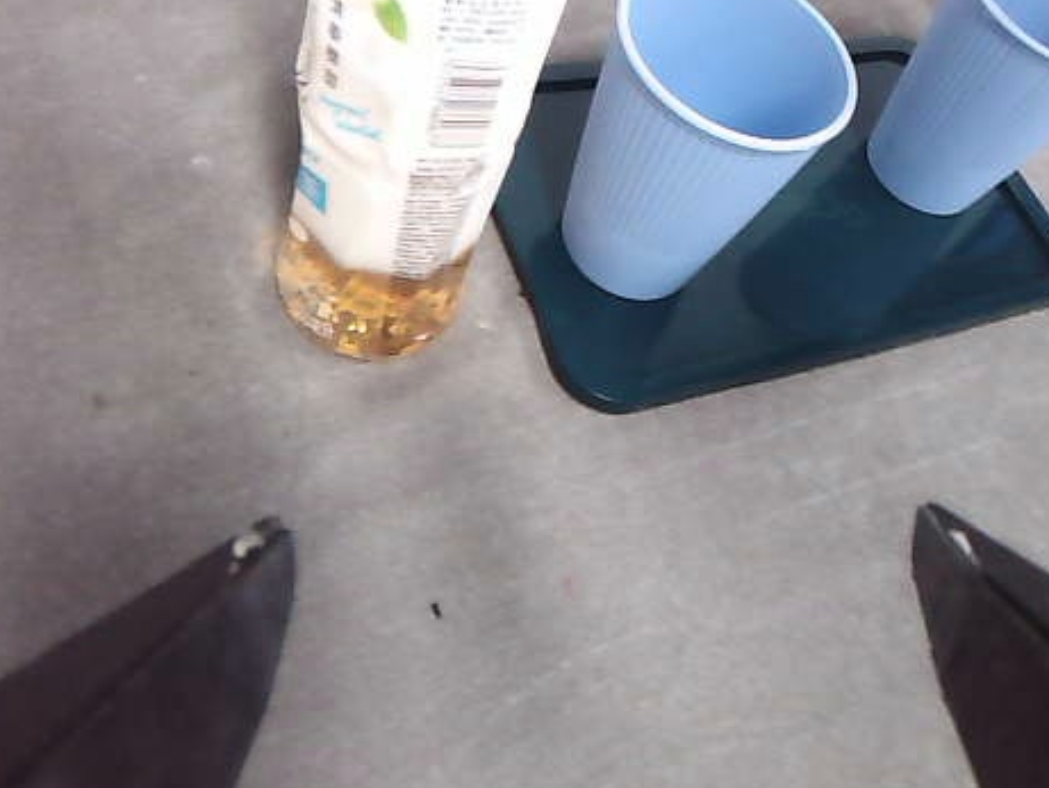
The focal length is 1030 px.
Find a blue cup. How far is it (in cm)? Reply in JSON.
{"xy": [729, 80], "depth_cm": 37.8}
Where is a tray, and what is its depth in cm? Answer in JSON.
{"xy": [840, 274], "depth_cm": 43.8}
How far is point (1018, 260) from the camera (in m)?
0.476
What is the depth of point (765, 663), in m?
0.339
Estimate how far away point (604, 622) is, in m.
0.330
